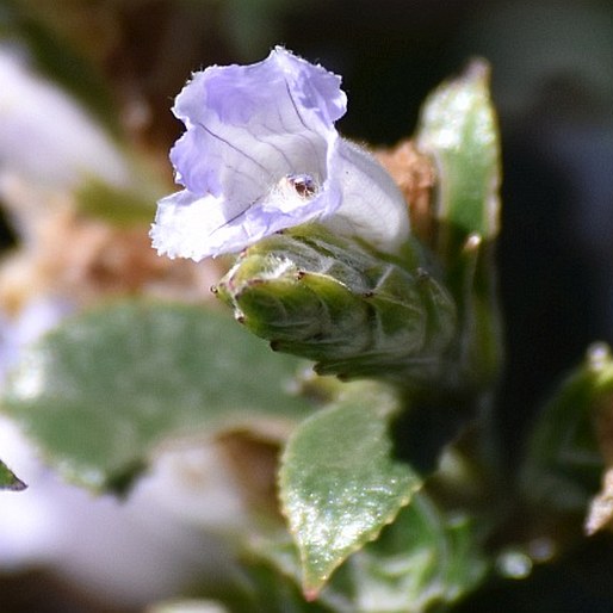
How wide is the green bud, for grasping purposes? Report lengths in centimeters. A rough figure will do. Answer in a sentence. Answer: The green bud has a width of 1 centimetre.
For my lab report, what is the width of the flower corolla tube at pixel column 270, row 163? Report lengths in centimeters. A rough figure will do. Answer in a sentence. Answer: Edge to edge, the flower corolla tube at pixel column 270, row 163 spans 2 centimetres.
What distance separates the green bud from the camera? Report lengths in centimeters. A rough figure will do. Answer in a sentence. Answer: The z-distance from the camera to the green bud is 17 centimetres.
